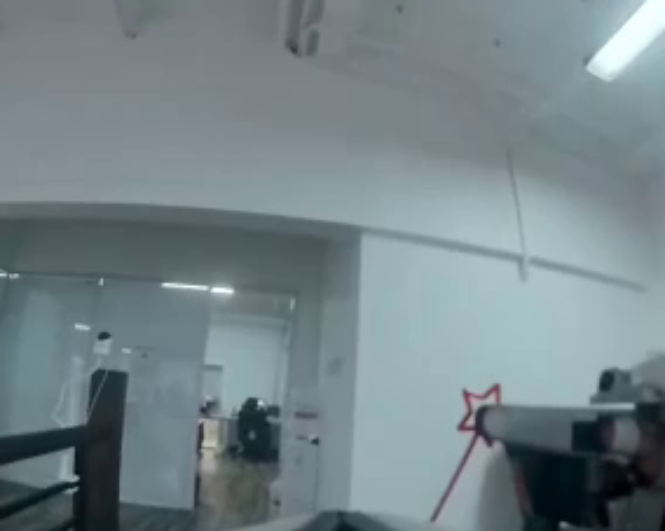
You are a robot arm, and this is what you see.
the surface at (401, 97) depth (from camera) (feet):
7.7
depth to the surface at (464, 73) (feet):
7.7
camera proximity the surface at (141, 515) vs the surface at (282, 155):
surface at (282, 155)
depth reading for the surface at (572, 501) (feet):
0.6
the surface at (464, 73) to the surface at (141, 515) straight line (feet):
14.8
